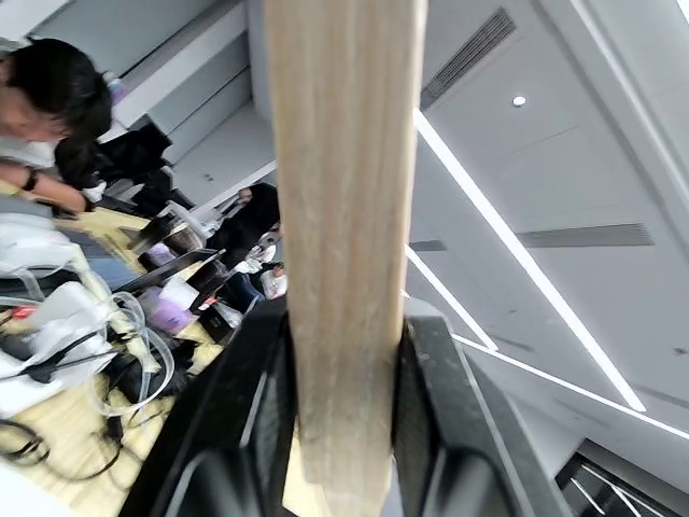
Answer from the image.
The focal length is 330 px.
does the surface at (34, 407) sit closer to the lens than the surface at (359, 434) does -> No
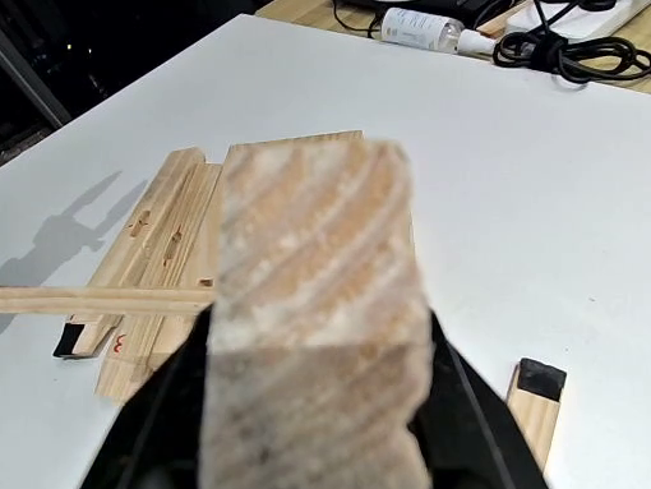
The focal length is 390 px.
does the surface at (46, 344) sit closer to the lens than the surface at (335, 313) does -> No
